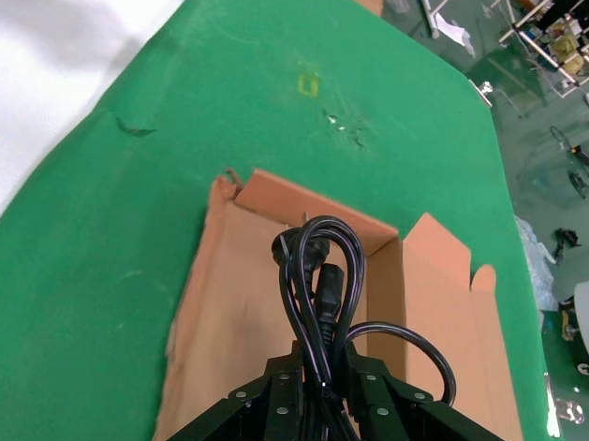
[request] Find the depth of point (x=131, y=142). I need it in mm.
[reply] It's about 346 millimetres away.
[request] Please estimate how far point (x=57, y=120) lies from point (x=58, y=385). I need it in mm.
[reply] That's roughly 222 millimetres.
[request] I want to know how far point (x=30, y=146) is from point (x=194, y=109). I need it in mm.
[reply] ~159 millimetres
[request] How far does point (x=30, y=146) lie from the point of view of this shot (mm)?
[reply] Close to 305 millimetres.
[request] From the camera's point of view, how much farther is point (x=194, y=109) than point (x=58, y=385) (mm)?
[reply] Estimated 155 millimetres.
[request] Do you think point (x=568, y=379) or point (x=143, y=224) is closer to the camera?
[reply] Point (x=143, y=224) sits closer.
